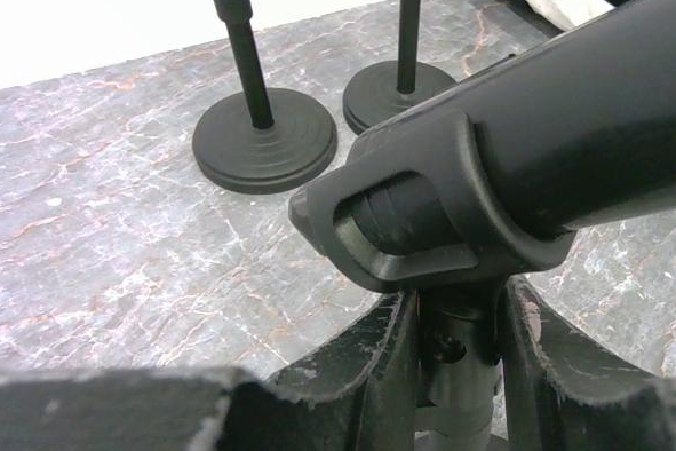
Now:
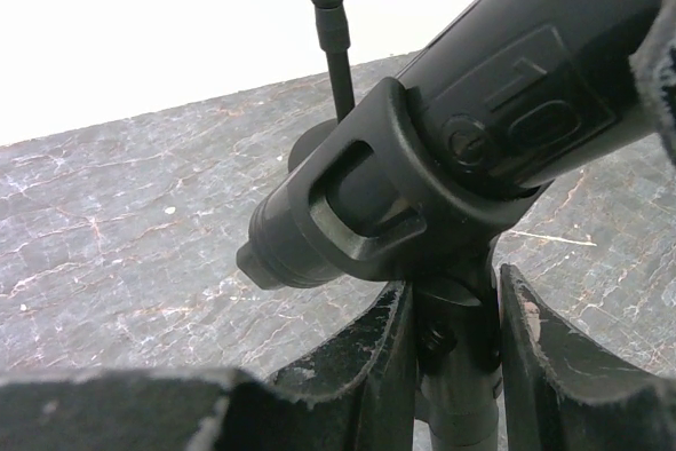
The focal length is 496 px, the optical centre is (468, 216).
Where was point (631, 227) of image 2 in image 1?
hidden
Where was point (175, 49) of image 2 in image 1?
[40, 11]
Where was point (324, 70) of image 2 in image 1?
[224, 37]
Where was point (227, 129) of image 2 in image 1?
[116, 106]
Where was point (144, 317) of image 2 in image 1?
[34, 327]
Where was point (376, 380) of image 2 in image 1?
on the gripper
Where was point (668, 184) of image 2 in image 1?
hidden
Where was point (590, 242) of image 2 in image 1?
hidden
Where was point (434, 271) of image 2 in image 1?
moved
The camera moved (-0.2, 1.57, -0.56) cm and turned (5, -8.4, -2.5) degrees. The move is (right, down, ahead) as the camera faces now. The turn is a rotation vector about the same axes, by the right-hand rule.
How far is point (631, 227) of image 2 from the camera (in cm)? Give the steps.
In image 1: hidden, so can't triangulate
Depth ≈ 40.5 cm
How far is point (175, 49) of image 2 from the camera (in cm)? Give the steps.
In image 1: (40, 11)
Lens distortion: small
Corrected for the turn = (40, 11) rotated by (-5, 8.4, 2.5) degrees = (170, 63)
Parallax in y = 63 - 49 = 14 px
Pixels from centre = 63 - 216 = -153 px
Depth = (focal length × move down - pixels from centre × move ahead) / parallax = (496 × 1.57 - (-153) × (-0.56)) / 14 = (778.72 - 85.68) / 14 = 693.04 / 14 = 49.5 cm
